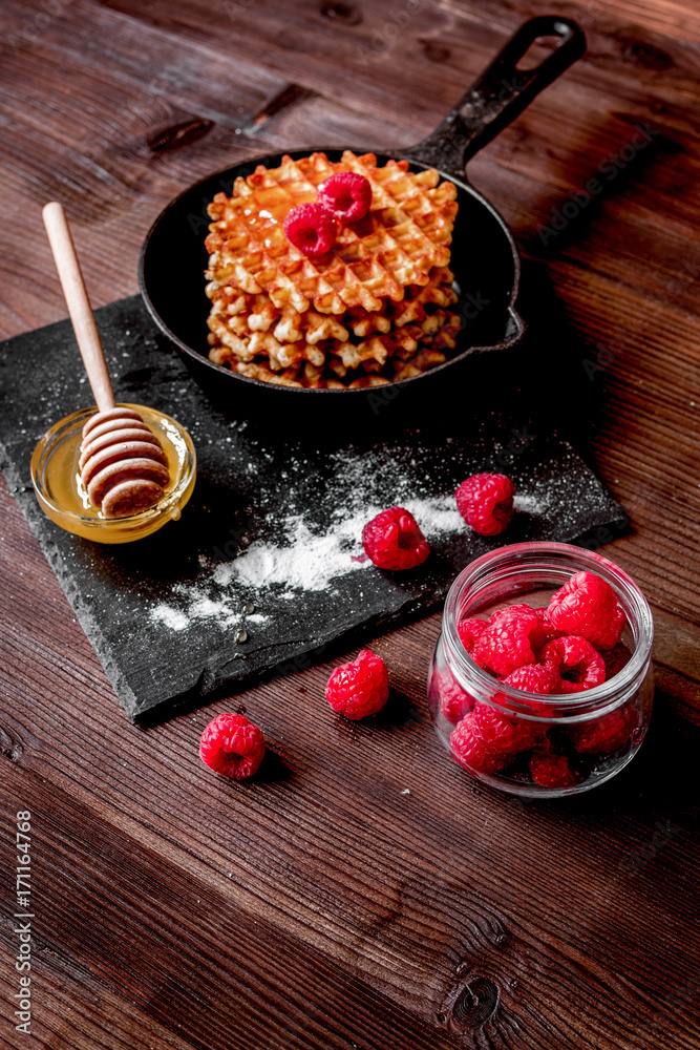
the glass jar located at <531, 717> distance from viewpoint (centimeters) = 44.8
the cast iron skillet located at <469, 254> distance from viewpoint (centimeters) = 61.3
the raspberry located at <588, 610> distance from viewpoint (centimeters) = 46.7
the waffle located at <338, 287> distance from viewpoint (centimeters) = 55.2
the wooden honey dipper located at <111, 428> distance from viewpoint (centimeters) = 52.8
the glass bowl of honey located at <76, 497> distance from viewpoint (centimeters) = 53.6
